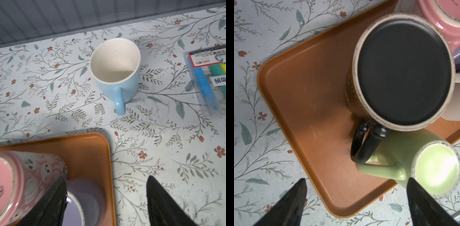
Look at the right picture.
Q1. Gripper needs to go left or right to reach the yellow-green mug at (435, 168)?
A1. Right.

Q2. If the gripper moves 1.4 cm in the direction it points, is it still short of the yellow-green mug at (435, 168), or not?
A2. Yes.

